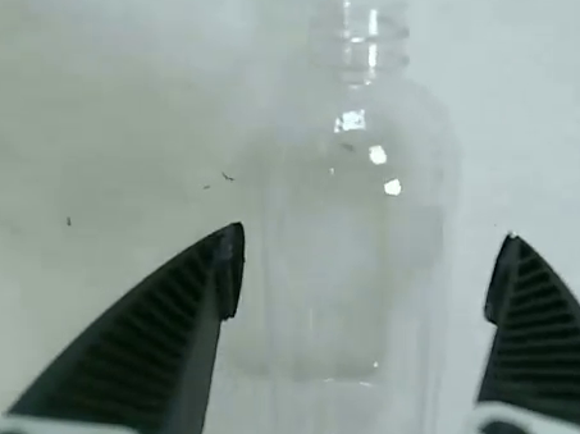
Tell me if point (360, 60) is nearer to the camera than 9 cm.
1. No
2. Yes
1.
what is distance of point (383, 186) to the camera
1. 15.4 cm
2. 24.0 cm
1.
camera to point (26, 169) distance pls
1. 26.0 cm
2. 44.8 cm
3. 15.0 cm
4. 8.7 cm
3.
In terms of depth, which comes first from the camera: point (137, 8) or point (426, 277)?
1. point (426, 277)
2. point (137, 8)
2.
Which one is closer up, point (456, 384) or point (60, 173)?
1. point (60, 173)
2. point (456, 384)
1.
Between point (360, 60) and point (383, 186), what's the distance?
1. 2.3 cm
2. 1.5 cm
3. 3.4 cm
4. 1.0 cm
3.
